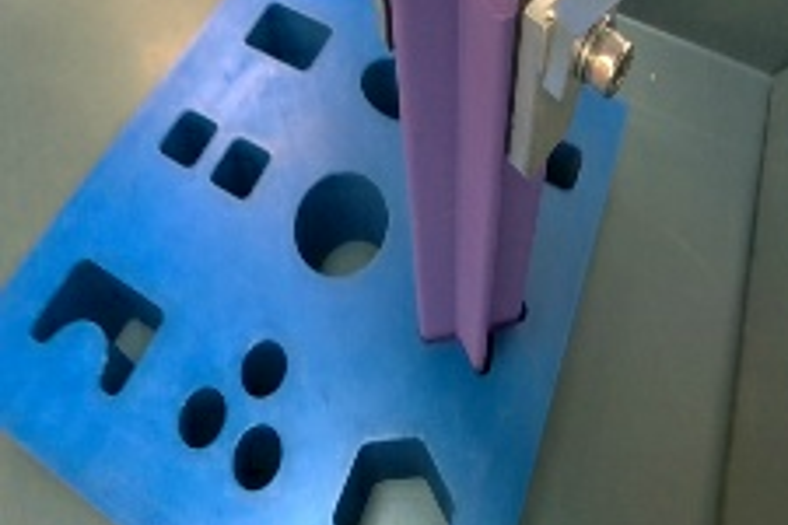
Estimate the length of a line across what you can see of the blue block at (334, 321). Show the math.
True span ≈ 22.4 cm
Edge pixels: (73, 199), (543, 419)
Apparent span = √((543 − 73)² + (419 − 199)²) = 519 px
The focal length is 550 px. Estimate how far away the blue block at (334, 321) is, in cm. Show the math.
Depth = focal length × true span ÷ apparent span = 550 × 22.4 ÷ 519 = 23.7 cm
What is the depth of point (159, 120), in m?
0.275
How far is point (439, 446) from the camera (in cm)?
20.6
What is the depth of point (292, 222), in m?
0.249
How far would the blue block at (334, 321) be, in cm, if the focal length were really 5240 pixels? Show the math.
Depth = focal length × true span ÷ apparent span = 5240 × 22.4 ÷ 519 = 226.2 cm
